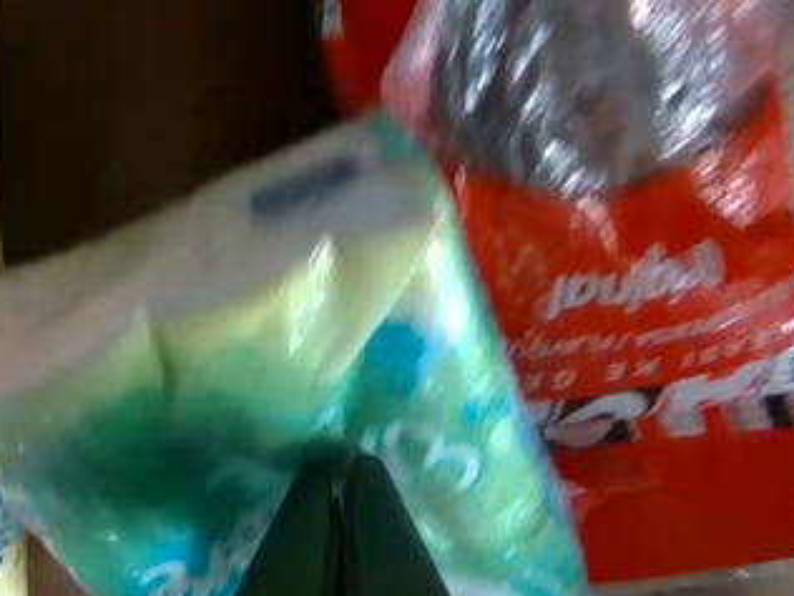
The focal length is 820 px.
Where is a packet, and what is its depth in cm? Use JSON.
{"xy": [265, 328], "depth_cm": 7.9}
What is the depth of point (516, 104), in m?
0.116
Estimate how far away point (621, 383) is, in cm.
12.5
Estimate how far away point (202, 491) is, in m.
0.085
